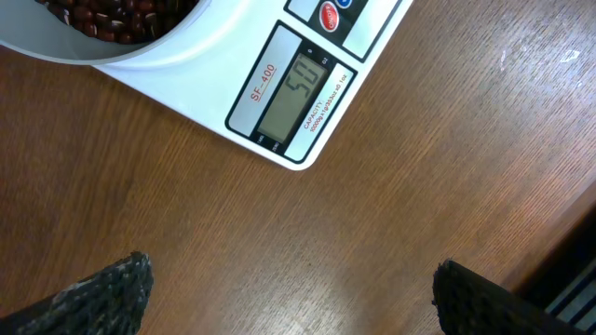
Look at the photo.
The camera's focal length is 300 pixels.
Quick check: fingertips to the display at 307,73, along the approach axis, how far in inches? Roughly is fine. 4 in
